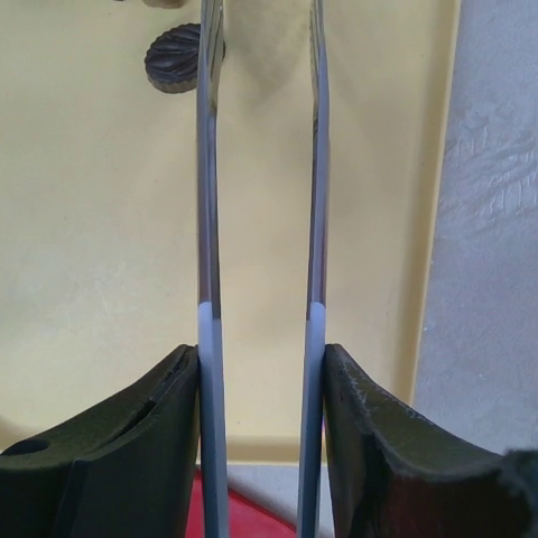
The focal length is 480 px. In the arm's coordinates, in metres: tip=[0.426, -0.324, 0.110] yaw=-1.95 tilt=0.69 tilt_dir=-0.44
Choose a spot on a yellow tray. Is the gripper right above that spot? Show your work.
Yellow tray: at (65, 142)
Where the gripper would land: (261, 299)
Gap right in the picture ≈ -0.088 m
Gap up in the picture ≈ 0.073 m
Picture right, in the arm's axes = (cos(yaw), sin(yaw)) = (cos(-1.95), sin(-1.95)) = (-0.370, -0.929)
Picture up, in the arm's axes = (-sin(yaw), cos(yaw)) = (0.929, -0.370)
Move = gap right × picture right + gap up × picture up = -0.088 × (-0.370, -0.929) + 0.073 × (0.929, -0.370) = (0.100, 0.055) m
Target = tip + move = (0.426, -0.324) + (0.100, 0.055) = (0.526, -0.269) m
Distance to move = √(0.100² + 0.055²) = 0.114 m
Lined up (within 0.02 m)? 0.114 ≥ 0.02, so no
